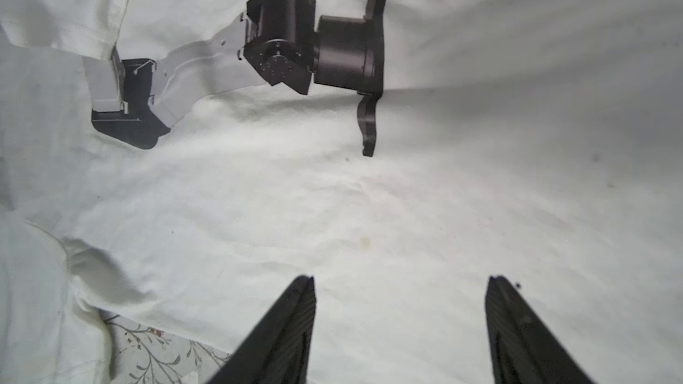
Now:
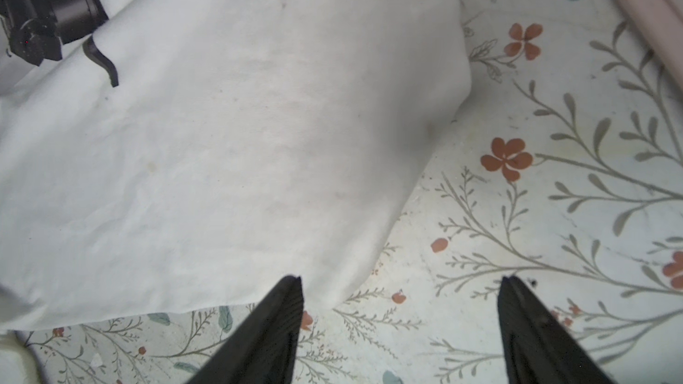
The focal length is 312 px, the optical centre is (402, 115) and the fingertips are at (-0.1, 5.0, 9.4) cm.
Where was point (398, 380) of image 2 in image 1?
out of view
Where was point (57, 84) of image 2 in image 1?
[300, 122]
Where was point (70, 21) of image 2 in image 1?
[335, 67]
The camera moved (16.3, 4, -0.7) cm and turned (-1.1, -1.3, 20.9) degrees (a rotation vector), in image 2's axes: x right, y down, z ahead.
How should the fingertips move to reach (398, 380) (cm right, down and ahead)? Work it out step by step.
Same point in image 1: out of view, so can't triangulate
Depth by eye ≈ 16.5 cm
Right of the camera ≈ -0.2 cm
Down from the camera ≈ 13.1 cm
Offset = (right, down, depth) - fingertips = (-0.2, 13.1, 16.5) - (-0.1, 5.0, 9.4) = (-0.1, 8.1, 7.1) cm
Would the fingertips close on that exact spot? no
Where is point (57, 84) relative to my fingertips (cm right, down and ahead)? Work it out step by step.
Same point in image 1: (300, 122)
Lens distortion: small
Without the rotation = (300, 122) rotated by (1.1, 1.3, -20.9) degrees = (316, 150)
Parallax in x = 316 - 57 = 259 px
Pixels from centre = 316 - 402 = -86 px
Depth = (focal length · move right - pixels from centre · move ahead) / parallax = (312 · 16.3 - (-86) · (-0.7)) / 259 = (5085.6 - 60.2) / 259 = 5025.4 / 259 = 19.4 cm
Right of the camera = (x - centre x) · depth / focal length = (57 - 402) · 19.4 / 312 = -21.5 cm
Down from the camera = (y - centre y) · depth / focal length = (84 - 115) · 19.4 / 312 = -1.9 cm
Offset = (right, down, depth) - fingertips = (-21.5, -1.9, 19.4) - (-0.1, 5.0, 9.4) = (-21.4, -6.9, 10.0) cm
Would the fingertips close on that exact spot? no
